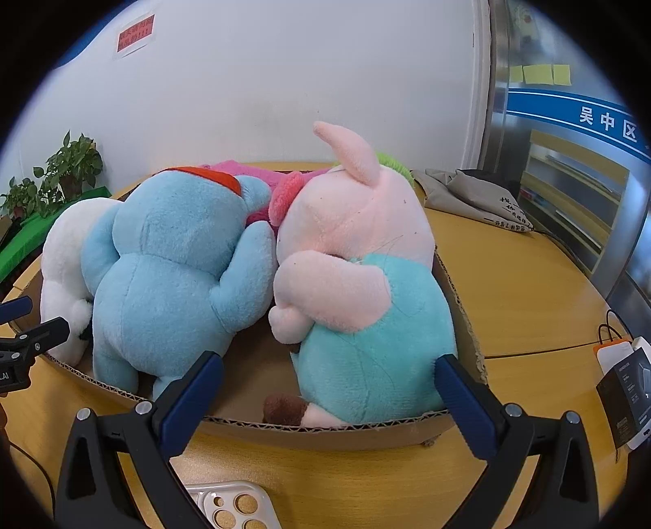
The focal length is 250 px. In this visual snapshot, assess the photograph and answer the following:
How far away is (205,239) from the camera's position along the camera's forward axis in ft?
0.502

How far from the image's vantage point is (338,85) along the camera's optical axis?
662mm

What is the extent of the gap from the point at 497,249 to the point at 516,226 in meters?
0.178

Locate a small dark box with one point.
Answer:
(627,387)

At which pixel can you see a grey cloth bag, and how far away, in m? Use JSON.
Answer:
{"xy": [472, 195], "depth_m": 0.512}

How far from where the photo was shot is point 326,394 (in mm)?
109

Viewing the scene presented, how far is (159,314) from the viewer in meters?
0.130

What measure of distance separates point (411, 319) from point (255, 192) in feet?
0.527

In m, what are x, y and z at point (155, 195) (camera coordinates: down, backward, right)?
(-0.063, -0.143, -0.126)

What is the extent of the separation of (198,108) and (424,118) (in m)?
0.849

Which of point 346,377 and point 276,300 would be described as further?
point 276,300

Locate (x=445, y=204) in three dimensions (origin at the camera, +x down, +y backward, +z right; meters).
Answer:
(-0.177, -0.506, 0.269)

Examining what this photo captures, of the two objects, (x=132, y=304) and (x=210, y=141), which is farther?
(x=210, y=141)

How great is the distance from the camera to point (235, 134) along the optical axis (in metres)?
0.776

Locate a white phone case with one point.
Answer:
[232, 505]

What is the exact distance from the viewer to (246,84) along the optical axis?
654 mm

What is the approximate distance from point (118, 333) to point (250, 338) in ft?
0.378

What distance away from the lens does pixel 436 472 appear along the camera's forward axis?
12.5 centimetres

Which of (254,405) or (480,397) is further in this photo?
(254,405)

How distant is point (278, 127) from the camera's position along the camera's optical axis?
76.7cm
